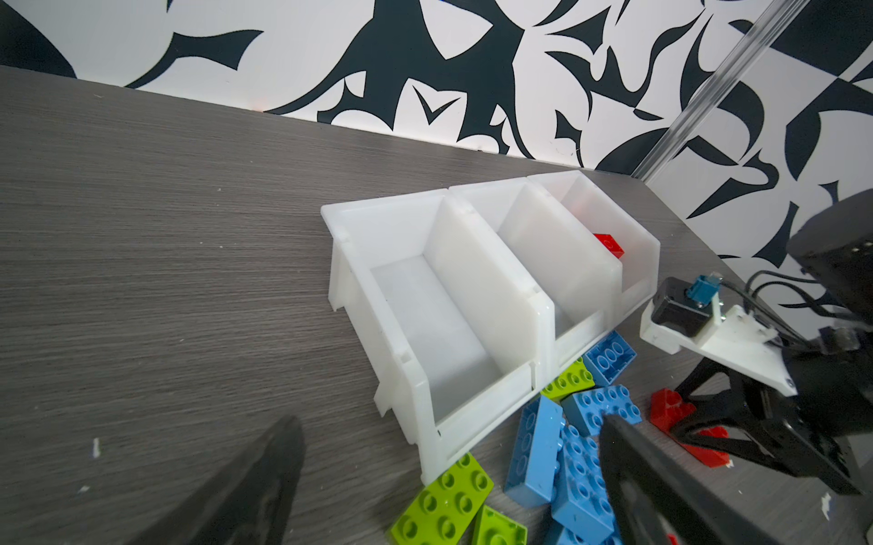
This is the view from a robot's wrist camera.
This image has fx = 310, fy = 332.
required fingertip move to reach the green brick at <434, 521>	6 mm to the left, 120 mm down and 34 mm forward
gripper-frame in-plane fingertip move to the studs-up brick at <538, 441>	67 mm to the right and 119 mm down
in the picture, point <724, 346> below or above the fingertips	above
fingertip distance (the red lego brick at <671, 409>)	303 mm
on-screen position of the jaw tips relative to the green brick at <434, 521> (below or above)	above
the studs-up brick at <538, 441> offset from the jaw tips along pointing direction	79 mm
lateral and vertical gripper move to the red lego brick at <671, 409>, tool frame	216 mm to the right and 163 mm down
